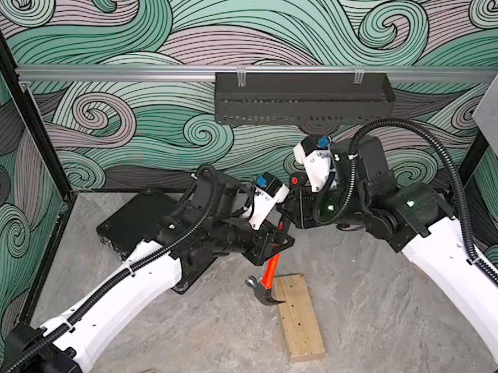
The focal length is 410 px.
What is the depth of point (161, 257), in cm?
52.8
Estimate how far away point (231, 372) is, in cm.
88.5
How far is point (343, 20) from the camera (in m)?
0.90
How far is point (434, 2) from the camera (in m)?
0.87
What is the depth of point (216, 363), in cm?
89.9
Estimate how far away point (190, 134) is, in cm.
114.1
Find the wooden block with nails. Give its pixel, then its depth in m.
(304, 339), 0.891 m
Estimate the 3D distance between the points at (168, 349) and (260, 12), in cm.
76.8
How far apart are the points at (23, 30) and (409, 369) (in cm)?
113.3
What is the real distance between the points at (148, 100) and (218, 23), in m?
0.27
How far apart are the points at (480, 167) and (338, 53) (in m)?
0.54
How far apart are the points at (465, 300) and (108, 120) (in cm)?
95.0
